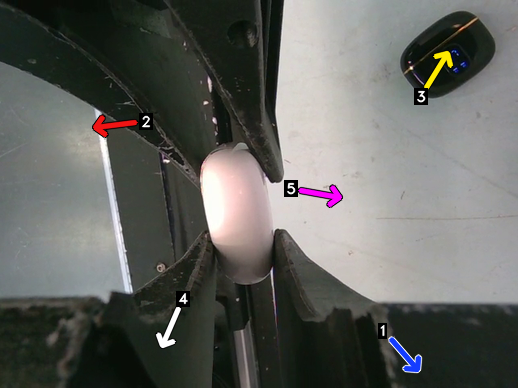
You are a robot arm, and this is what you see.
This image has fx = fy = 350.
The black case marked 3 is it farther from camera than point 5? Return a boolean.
False

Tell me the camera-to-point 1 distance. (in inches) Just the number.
1.2

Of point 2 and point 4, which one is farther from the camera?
point 2

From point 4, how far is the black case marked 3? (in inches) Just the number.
10.0

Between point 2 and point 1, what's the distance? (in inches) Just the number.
14.5

